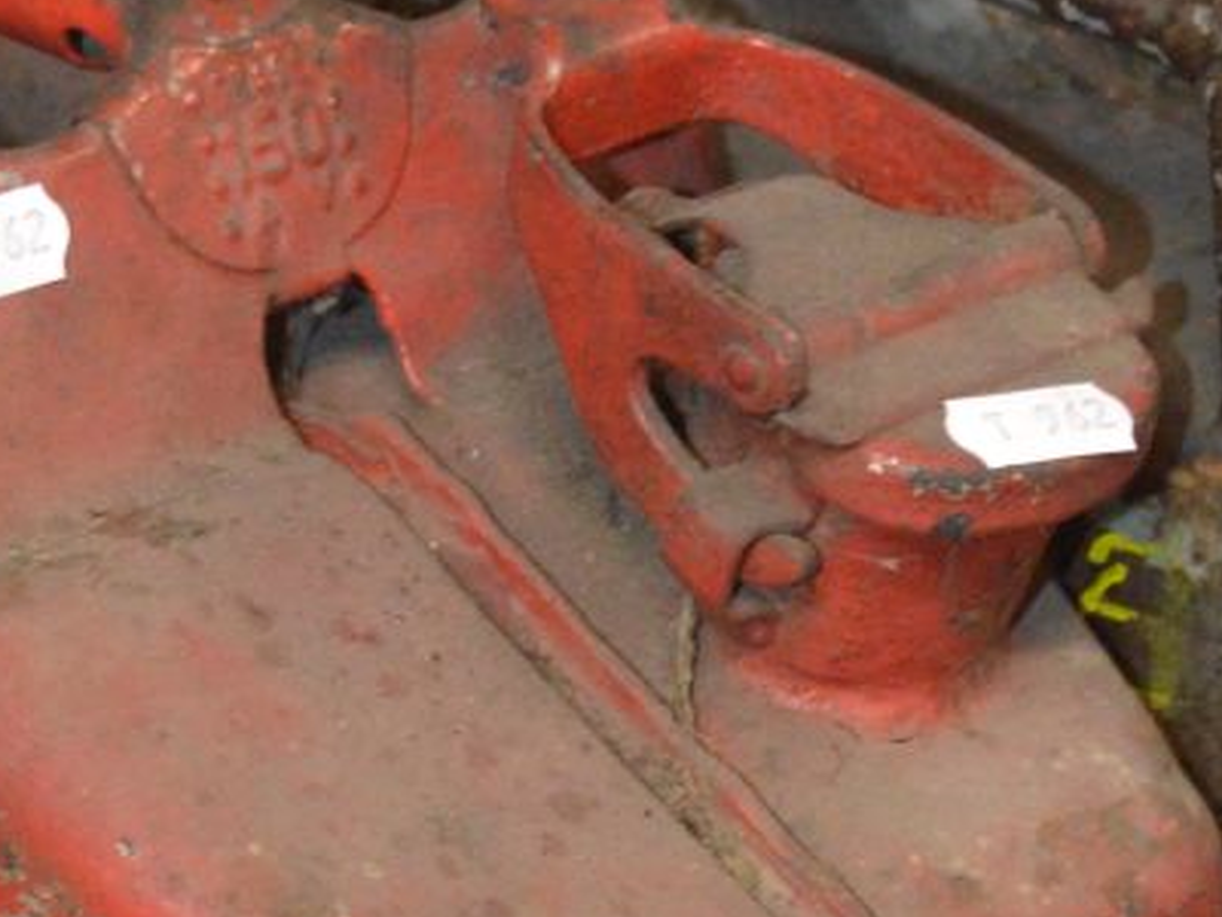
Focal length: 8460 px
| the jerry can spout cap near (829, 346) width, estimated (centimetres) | 6.1 |
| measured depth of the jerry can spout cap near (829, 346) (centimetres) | 99.6 |
